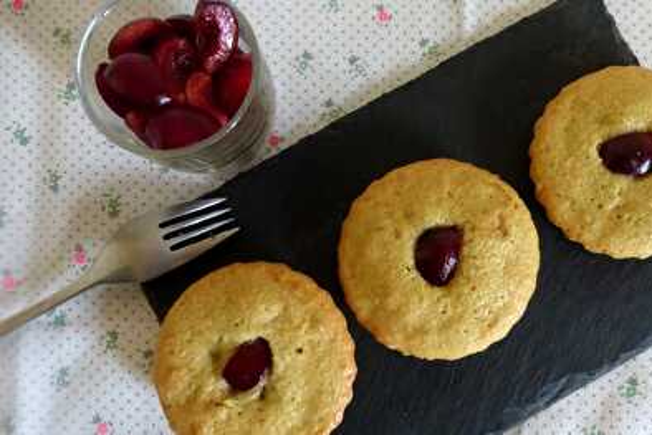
**How big is the red cherry @ 179,128 along its longest side?**
At full length, the red cherry @ 179,128 measures close to 2.5 cm.

**Compute the depth of the cake with cherry center @ 439,258 in camera coordinates.**
From the lens, the cake with cherry center @ 439,258 is about 43.7 cm away.

**Is the cake with cherry center @ 439,258 small enough across to fit a 15 cm opening? Return a boolean.**
True

**Q: distance between the red cherry @ 179,128 and the dark red cherry on cake @ 631,154?**
distance from the red cherry @ 179,128 to the dark red cherry on cake @ 631,154 is roughly 16.3 cm

